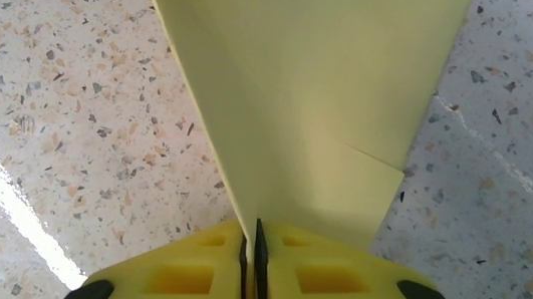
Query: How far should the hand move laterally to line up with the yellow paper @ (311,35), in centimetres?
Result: It's 1.7 centimetres to the right.
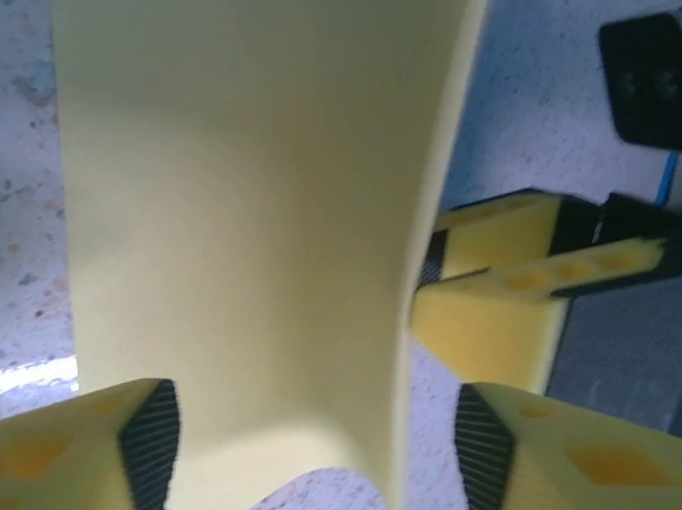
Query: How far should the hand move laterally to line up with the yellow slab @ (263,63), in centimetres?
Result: It's 1.5 centimetres to the left.
